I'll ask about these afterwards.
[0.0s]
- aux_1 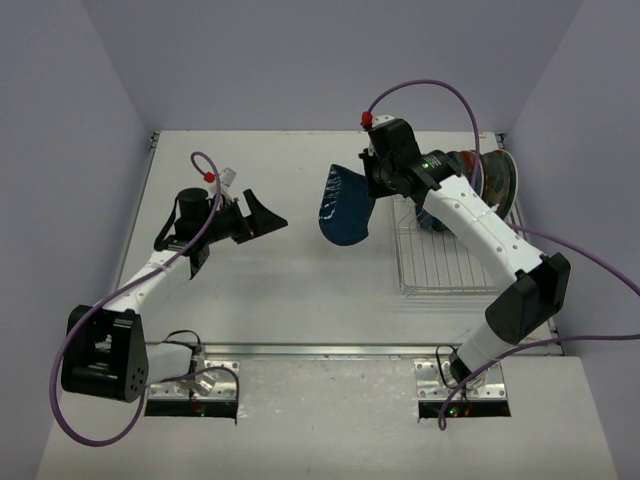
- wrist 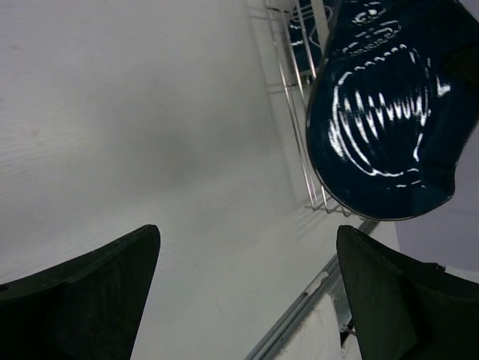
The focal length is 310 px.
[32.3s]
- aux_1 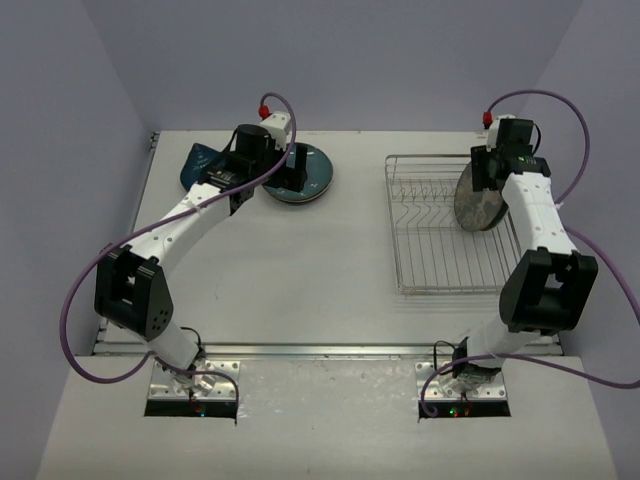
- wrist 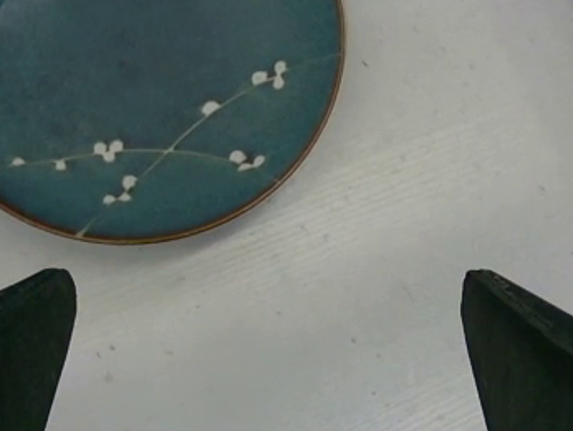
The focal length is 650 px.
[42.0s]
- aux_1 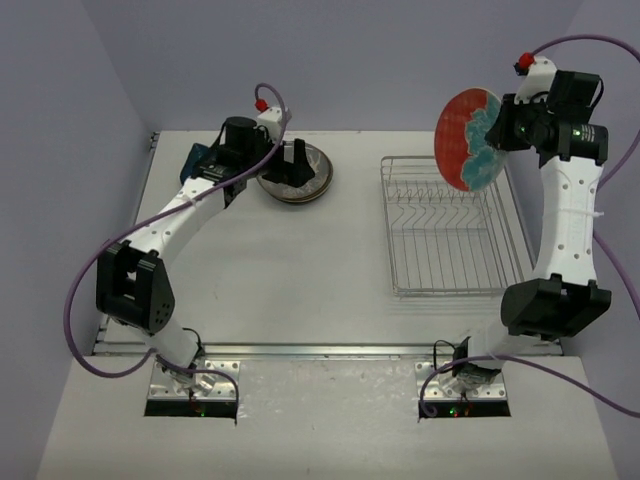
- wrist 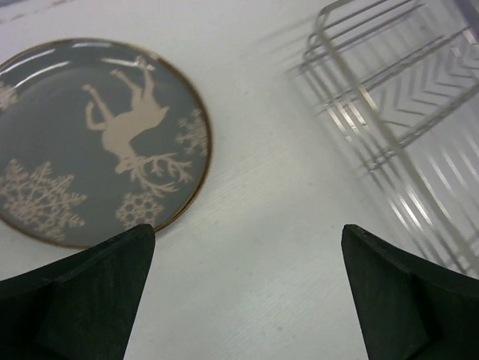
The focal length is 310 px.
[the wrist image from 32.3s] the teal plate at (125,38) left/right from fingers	Left: 9 centimetres.
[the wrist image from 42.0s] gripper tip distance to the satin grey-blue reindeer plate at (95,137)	24 centimetres.
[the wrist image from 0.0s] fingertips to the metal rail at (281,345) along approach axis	3 centimetres.
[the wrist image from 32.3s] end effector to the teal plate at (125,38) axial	22 centimetres.
